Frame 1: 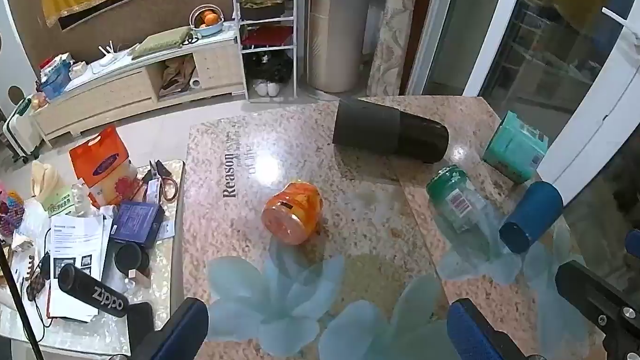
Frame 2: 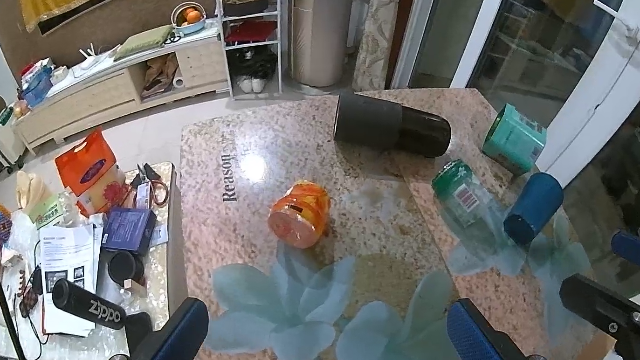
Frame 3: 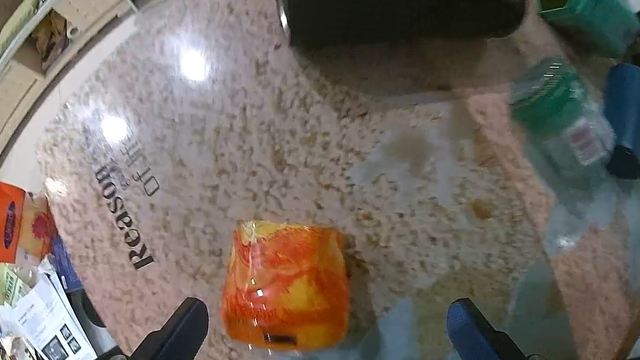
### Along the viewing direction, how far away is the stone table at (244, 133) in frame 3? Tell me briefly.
Around 0.174 m.

